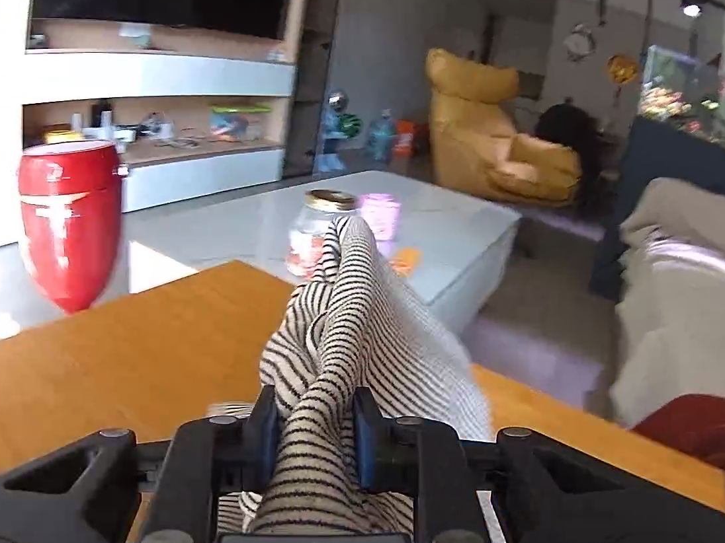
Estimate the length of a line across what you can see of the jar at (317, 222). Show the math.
True span ≈ 15.8 cm
Endpoints: (287, 265), (340, 192)
Apparent span = sqrt((340 - 287)^2 + (265 - 192)^2) = 90 px
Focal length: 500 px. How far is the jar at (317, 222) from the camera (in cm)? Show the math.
Distance from the camera = focal length * true span / apparent span = 500 * 15.8 / 90 = 87.8 cm
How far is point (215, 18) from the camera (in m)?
2.30
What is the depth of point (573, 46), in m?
4.75
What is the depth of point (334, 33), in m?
3.01
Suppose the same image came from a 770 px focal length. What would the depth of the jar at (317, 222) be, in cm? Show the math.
Distance from the camera = focal length * true span / apparent span = 770 * 15.8 / 90 = 135.2 cm
